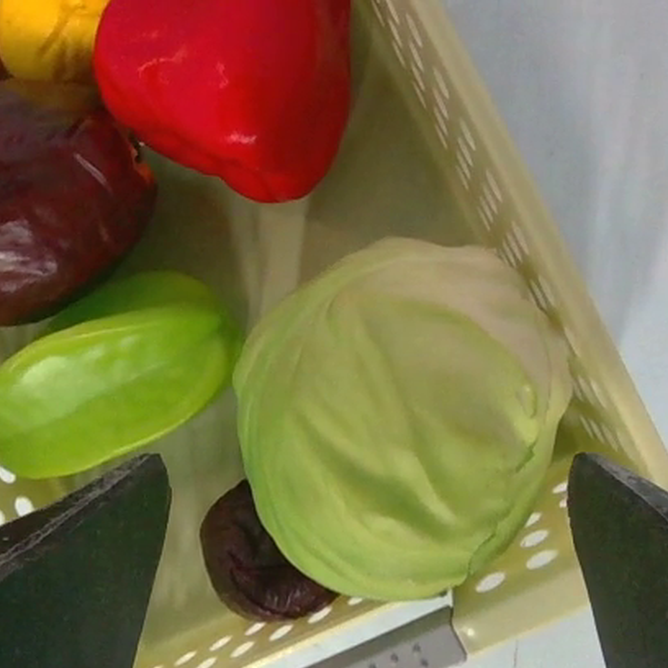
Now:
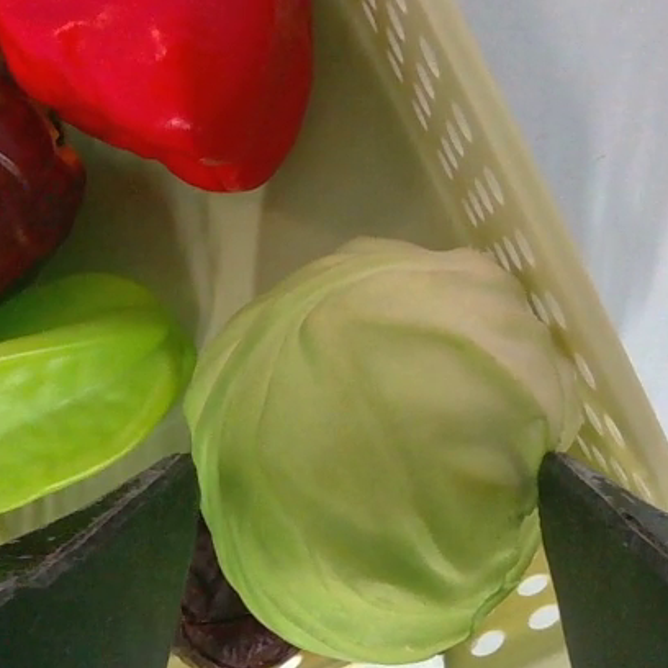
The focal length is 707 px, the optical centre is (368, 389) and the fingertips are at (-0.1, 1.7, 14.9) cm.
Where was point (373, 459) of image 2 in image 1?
[384, 414]
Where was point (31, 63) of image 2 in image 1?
[121, 92]
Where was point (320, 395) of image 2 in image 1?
[341, 361]
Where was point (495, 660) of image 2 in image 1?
[493, 593]
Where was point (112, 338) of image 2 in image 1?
[175, 320]
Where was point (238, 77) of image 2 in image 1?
[286, 101]
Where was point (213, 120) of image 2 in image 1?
[265, 136]
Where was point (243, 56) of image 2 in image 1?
[290, 84]
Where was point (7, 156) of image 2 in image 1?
[97, 168]
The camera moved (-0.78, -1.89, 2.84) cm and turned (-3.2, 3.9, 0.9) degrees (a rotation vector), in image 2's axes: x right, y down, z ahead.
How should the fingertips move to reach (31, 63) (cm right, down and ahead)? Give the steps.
Match in image 1: (121, 92)
Lens distortion: small
Without the rotation = (121, 92) rotated by (3.2, -3.9, -0.9) degrees = (53, 40)
Disparity in y = 40 − 63 = -23 px
Pixels from centre = 40 − 389 = -349 px
Depth = (focal length × move down − pixels from centre × move ahead) / disparity = (707 × (-1.89) − (-349) × 2.84) / (-23) = (-1336.23 − (-991.16)) / (-23) = -345.07 / (-23) = 15.0 cm
Right of the camera = (x − centre x) × depth / focal length = (31 − 368) × 15.0 / 707 = -7.1 cm
Down from the camera = (y − centre y) × depth / focal length = (63 − 389) × 15.0 / 707 = -6.9 cm
Offset = (right, down, depth) − fingertips = (-7.1, -6.9, 15.0) − (-0.1, 1.7, 14.9) = (-7.0, -8.6, 0.1) cm
Would the fingertips close on that exact spot? no
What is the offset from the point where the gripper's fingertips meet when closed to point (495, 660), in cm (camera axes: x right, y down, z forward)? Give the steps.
Match in image 1: (493, 593)
Lens distortion: small
Without the rotation = (493, 593) rotated by (3.2, -3.9, -0.9) degrees = (445, 548)
Disparity in y = 548 − 660 = -112 px
Pixels from centre = 548 − 389 = 159 px
Depth = (focal length × move down − pixels from centre × move ahead) / disparity = (707 × (-1.89) − 159 × 2.84) / (-112) = (-1336.23 − 451.56) / (-112) = -1787.79 / (-112) = 16.0 cm
Right of the camera = (x − centre x) × depth / focal length = (495 − 368) × 16.0 / 707 = 2.9 cm
Down from the camera = (y − centre y) × depth / focal length = (660 − 389) × 16.0 / 707 = 6.1 cm
Offset = (right, down, depth) − fingertips = (2.9, 6.1, 16.0) − (-0.1, 1.7, 14.9) = (3.0, 4.4, 1.1) cm
Would the fingertips close on that exact spot? no
